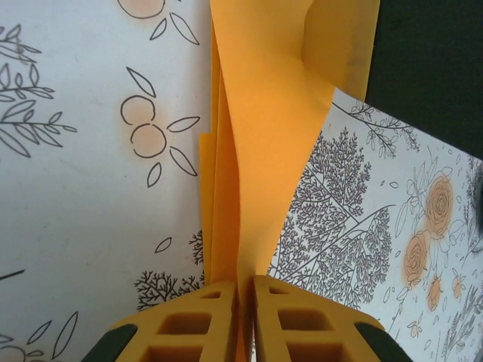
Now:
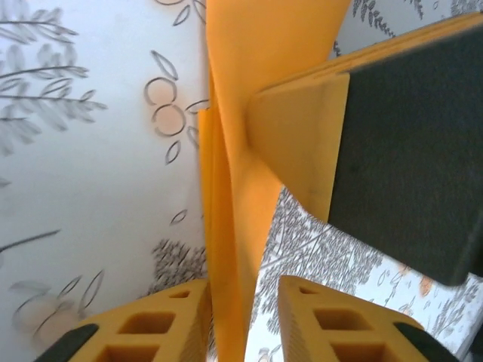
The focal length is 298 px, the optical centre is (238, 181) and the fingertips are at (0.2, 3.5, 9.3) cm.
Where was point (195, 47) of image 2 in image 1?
[175, 62]
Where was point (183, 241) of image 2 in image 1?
[169, 272]
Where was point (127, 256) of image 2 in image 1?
[106, 293]
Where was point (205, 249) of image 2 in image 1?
[194, 278]
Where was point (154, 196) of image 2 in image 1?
[134, 224]
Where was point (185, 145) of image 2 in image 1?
[167, 167]
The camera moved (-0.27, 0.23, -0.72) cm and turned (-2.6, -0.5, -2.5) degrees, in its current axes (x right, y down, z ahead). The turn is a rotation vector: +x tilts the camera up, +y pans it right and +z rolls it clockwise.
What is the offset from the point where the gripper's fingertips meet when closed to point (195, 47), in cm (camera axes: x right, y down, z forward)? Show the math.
In image 1: (175, 62)
Lens distortion: small
Corrected for the turn = (175, 62) rotated by (2.6, 0.5, 2.5) degrees = (182, 44)
Disparity in x = 182 - 195 = -13 px
Pixels from centre = 182 - 238 = -56 px
Depth = (focal length * move right - pixels from centre * move ahead) / disparity = (298 * (-0.27) - (-56) * (-0.72)) / (-13) = (-80.46 - 40.32) / (-13) = -120.78 / (-13) = 9.3 cm
Right of the camera = (x - centre x) * depth / focal length = (195 - 238) * 9.3 / 298 = -1.3 cm
Down from the camera = (y - centre y) * depth / focal length = (47 - 181) * 9.3 / 298 = -4.2 cm
Offset = (right, down, depth) - fingertips = (-1.3, -4.2, 9.3) - (0.2, 3.5, 9.3) = (-1.5, -7.7, 0.0) cm
Between the fingers? no
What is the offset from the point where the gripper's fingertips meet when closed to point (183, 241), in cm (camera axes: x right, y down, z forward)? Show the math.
In image 1: (169, 272)
Lens distortion: small
Corrected for the turn = (169, 272) rotated by (2.6, 0.5, 2.5) degrees = (169, 254)
Disparity in x = 169 - 183 = -14 px
Pixels from centre = 169 - 238 = -69 px
Depth = (focal length * move right - pixels from centre * move ahead) / disparity = (298 * (-0.27) - (-69) * (-0.72)) / (-14) = (-80.46 - 49.68) / (-14) = -130.14 / (-14) = 9.3 cm
Right of the camera = (x - centre x) * depth / focal length = (183 - 238) * 9.3 / 298 = -1.7 cm
Down from the camera = (y - centre y) * depth / focal length = (241 - 181) * 9.3 / 298 = 1.9 cm
Offset = (right, down, depth) - fingertips = (-1.7, 1.9, 9.3) - (0.2, 3.5, 9.3) = (-1.9, -1.6, 0.0) cm
Between the fingers? maybe
